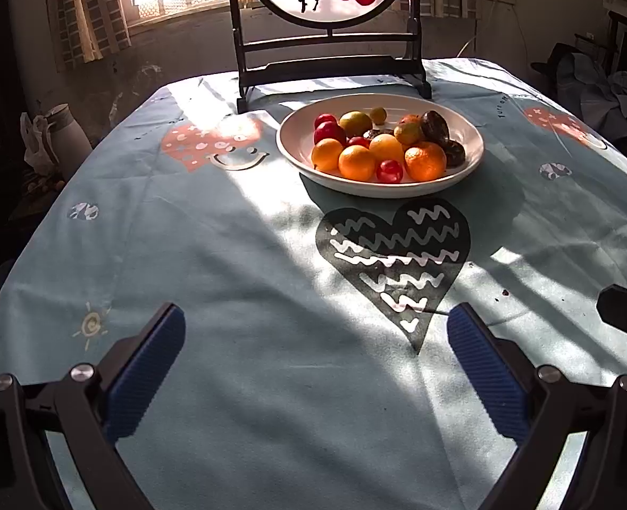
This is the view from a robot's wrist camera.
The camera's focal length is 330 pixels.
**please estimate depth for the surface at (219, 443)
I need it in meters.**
0.176

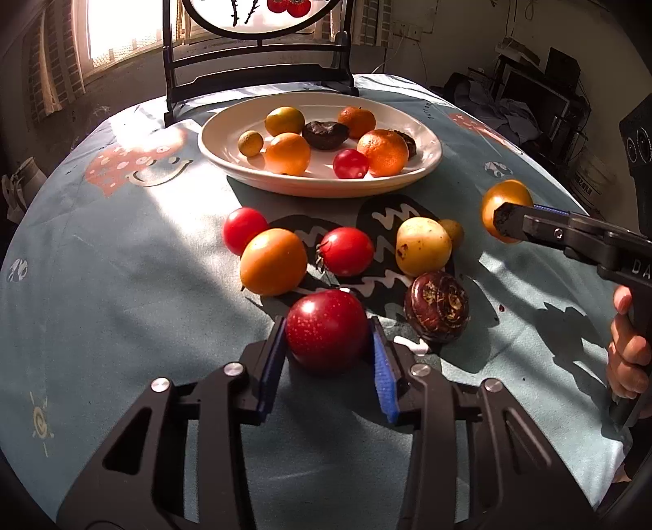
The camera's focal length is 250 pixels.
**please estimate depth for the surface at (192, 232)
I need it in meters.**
0.165

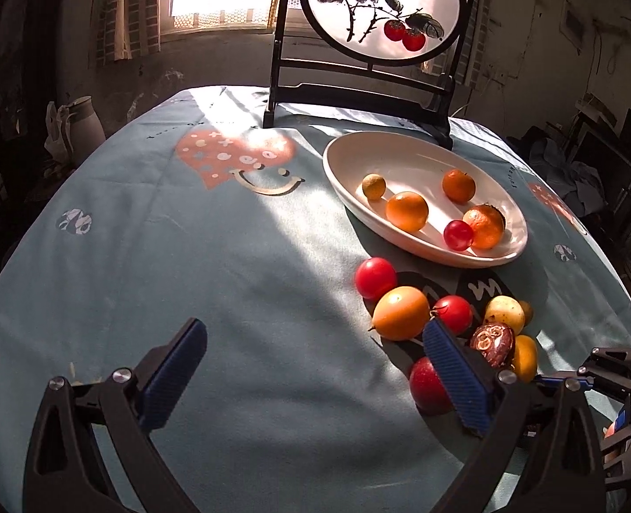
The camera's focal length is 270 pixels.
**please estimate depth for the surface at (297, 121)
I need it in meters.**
0.415

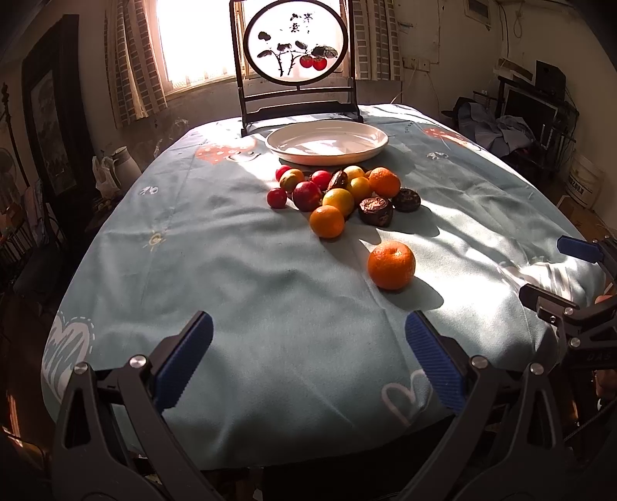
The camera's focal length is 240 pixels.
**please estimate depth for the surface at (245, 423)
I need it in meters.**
0.122

